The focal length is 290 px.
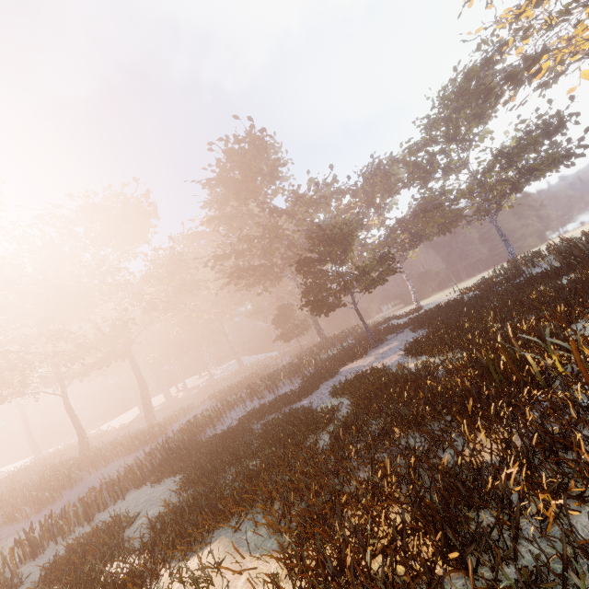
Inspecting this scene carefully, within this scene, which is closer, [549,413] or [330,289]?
[549,413]

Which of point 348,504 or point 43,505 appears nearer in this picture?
point 348,504

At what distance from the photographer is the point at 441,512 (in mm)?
3533

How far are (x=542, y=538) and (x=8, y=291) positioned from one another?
135 feet

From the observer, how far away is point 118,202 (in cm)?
4522

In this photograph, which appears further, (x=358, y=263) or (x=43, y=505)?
(x=358, y=263)

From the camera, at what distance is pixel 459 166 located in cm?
3017

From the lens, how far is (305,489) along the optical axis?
545 centimetres

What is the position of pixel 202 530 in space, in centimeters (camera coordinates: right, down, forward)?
(-201, 519, 647)

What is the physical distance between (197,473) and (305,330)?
3093cm

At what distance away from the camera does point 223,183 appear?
34000 millimetres

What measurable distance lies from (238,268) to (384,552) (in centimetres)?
2779

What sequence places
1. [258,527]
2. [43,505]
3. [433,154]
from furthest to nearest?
[433,154] > [43,505] > [258,527]

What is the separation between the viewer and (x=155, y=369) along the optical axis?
66.4 meters

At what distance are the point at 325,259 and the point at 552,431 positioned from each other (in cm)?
1610

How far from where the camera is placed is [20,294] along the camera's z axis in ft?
104

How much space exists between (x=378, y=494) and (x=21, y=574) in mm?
11809

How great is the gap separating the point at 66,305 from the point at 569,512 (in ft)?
136

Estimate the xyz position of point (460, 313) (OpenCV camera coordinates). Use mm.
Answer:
(8289, 941, 14695)

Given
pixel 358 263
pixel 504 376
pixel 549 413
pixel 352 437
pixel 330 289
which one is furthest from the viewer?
pixel 358 263

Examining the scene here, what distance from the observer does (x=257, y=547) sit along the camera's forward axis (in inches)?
198

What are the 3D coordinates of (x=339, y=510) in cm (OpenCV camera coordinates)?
(67, 323, 441)

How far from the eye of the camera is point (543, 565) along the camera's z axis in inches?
108
